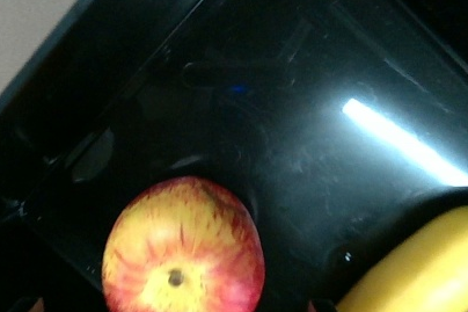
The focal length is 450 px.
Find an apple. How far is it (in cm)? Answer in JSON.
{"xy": [183, 261], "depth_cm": 17.3}
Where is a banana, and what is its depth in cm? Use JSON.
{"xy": [456, 260], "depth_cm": 19.8}
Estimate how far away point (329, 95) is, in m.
0.23
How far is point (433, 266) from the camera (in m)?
0.20
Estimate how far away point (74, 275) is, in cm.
25.3
